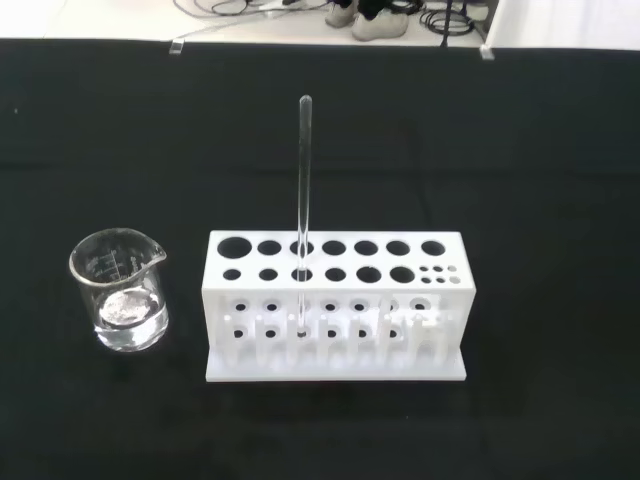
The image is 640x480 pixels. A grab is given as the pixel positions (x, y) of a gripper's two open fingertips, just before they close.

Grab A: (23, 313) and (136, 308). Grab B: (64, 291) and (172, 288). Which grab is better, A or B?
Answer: B

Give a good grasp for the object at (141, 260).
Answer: [[68, 292], [175, 263]]

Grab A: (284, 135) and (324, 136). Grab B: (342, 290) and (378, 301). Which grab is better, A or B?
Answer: A

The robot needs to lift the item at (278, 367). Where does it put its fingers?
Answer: [[291, 120], [331, 134]]

